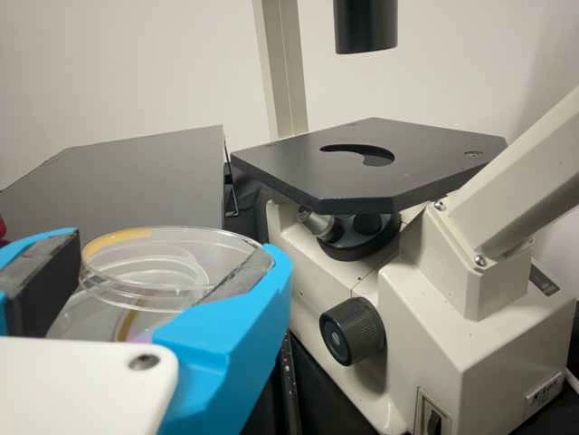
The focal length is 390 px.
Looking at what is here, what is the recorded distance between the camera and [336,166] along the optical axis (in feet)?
0.997

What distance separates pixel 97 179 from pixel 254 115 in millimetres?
456

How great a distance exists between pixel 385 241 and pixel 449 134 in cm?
11.1

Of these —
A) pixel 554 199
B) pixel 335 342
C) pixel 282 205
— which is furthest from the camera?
pixel 282 205

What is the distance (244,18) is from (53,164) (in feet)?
1.469

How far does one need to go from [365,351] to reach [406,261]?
0.227 ft

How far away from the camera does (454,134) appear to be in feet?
1.127

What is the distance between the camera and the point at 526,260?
25.4 centimetres

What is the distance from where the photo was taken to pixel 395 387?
0.948 feet

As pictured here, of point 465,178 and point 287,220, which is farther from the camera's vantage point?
point 287,220

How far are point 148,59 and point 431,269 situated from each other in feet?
2.416

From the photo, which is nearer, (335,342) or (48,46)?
(335,342)

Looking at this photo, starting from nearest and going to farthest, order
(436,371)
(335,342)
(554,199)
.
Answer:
(554,199) < (436,371) < (335,342)

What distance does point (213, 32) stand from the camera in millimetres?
767

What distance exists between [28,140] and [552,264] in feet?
3.258

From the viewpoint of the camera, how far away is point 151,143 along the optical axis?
0.572m

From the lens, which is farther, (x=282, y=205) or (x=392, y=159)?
(x=282, y=205)

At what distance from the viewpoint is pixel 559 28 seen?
1.248ft

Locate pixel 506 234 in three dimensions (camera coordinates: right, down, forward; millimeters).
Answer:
(119, 10, 220)

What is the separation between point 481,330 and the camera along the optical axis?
0.245 meters

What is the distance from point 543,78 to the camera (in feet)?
1.341

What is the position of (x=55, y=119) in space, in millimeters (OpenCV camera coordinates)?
(-503, -208, 854)

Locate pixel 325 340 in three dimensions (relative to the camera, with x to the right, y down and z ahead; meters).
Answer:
(0.027, 0.095, 0.304)
